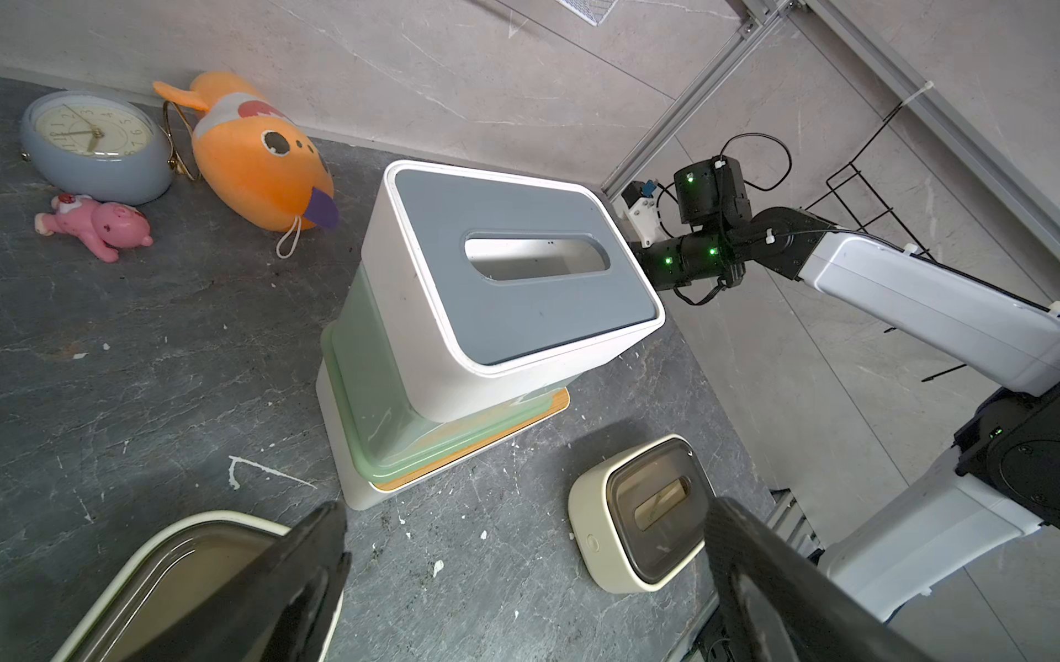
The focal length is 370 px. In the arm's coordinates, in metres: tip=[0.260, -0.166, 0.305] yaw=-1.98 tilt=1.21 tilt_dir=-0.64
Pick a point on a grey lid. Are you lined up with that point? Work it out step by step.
Grey lid: at (509, 318)
Going straight down, the gripper lands at: (335, 600)
Error right in the image ≈ 0.012 m
Error up in the image ≈ 0.097 m
Image right, in the arm's axes = (cos(yaw), sin(yaw)) = (cos(-1.98), sin(-1.98)) = (-0.398, -0.917)
Image up, in the arm's axes = (-sin(yaw), cos(yaw)) = (0.917, -0.398)
Move = error right × image right + error up × image up = 0.012 × (-0.398, -0.917) + 0.097 × (0.917, -0.398) = (0.084, -0.050) m
Target = tip + move = (0.260, -0.166) + (0.084, -0.050) = (0.344, -0.216) m
Length of the move = √(0.084² + (-0.050)²) = 0.098 m
Lined up (within 0.02 m)? 0.098 ≥ 0.02, so no
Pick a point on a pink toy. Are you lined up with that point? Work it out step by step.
Pink toy: at (105, 224)
Going straight down, the gripper lands at: (335, 600)
Error right in the image ≈ -0.252 m
Error up in the image ≈ 0.224 m
Image right, in the arm's axes = (cos(yaw), sin(yaw)) = (cos(-1.98), sin(-1.98)) = (-0.398, -0.917)
Image up, in the arm's axes = (-sin(yaw), cos(yaw)) = (0.917, -0.398)
Move = error right × image right + error up × image up = -0.252 × (-0.398, -0.917) + 0.224 × (0.917, -0.398) = (0.306, 0.142) m
Target = tip + move = (0.260, -0.166) + (0.306, 0.142) = (0.566, -0.024) m
Length of the move = √(0.306² + 0.142²) = 0.337 m
Lined up (within 0.02 m)? 0.337 ≥ 0.02, so no
